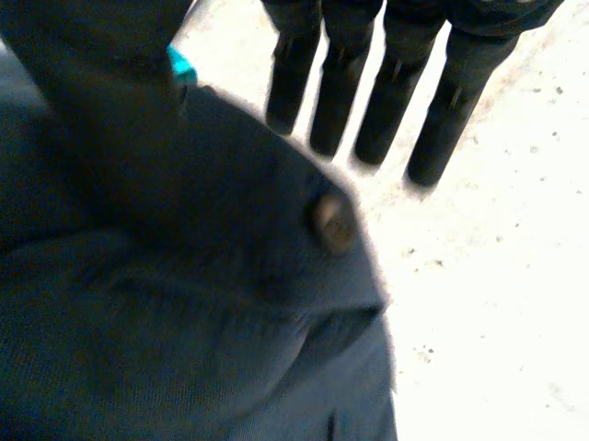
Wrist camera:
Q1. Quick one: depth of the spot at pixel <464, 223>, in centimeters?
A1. 48.3 cm

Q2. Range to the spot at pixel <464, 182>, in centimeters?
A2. 48.9 cm

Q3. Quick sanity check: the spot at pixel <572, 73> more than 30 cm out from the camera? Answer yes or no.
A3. yes

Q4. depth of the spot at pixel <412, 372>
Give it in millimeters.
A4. 489 mm

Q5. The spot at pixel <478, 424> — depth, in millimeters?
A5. 446 mm

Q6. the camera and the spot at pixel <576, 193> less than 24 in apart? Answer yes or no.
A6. yes

